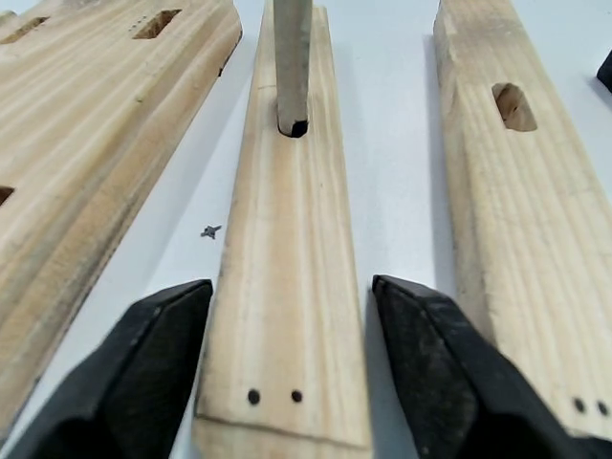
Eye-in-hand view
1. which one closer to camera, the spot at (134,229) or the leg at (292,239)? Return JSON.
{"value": "leg at (292,239)"}
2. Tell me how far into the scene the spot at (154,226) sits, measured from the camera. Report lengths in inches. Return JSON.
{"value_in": 4.9}
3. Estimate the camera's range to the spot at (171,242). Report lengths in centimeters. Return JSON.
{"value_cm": 11.8}
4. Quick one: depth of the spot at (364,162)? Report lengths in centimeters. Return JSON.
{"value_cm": 14.0}
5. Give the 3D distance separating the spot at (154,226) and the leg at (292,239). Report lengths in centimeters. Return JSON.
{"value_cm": 6.6}
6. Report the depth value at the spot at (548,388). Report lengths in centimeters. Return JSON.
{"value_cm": 6.8}
